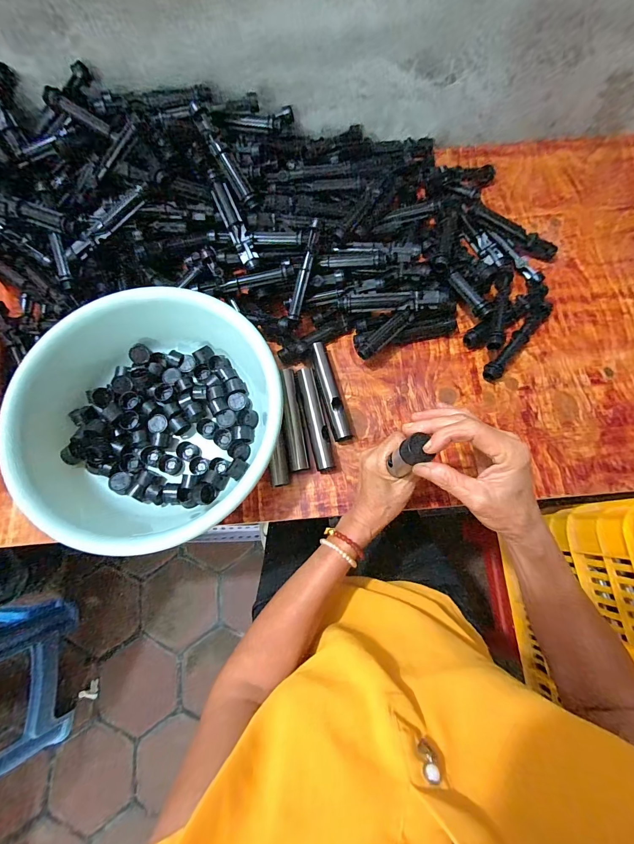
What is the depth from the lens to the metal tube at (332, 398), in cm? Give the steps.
Opposite edges: (315, 342), (345, 443)
Real size across the line of sight ≈ 14.4 cm
Size in pixels = √((345 − 315)² + (443 − 342)²) = 105 px
Focal length ≈ 340 px
Distance from the camera = focal length × real size ÷ size in pixels = 340 × 14.4 ÷ 105 = 46.6 cm
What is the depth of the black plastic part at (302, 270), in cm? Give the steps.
Opposite edges: (318, 220), (291, 321)
Real size across the line of sight ≈ 14.3 cm
Size in pixels = √((318 − 291)² + (321 − 220)²) = 105 px
Distance from the camera = focal length × real size ÷ size in pixels = 340 × 14.3 ÷ 105 = 46.3 cm
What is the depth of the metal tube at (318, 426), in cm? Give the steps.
Opposite edges: (304, 366), (327, 472)
Real size across the line of sight ≈ 14.6 cm
Size in pixels = √((327 − 304)² + (472 − 366)²) = 108 px
Distance from the camera = focal length × real size ÷ size in pixels = 340 × 14.6 ÷ 108 = 46.0 cm
